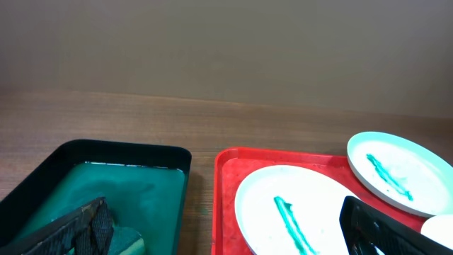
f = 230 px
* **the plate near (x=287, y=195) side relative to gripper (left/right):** right
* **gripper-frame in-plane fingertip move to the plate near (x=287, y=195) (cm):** 8.9 to the right, 16.6 down
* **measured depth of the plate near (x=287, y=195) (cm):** 33.9
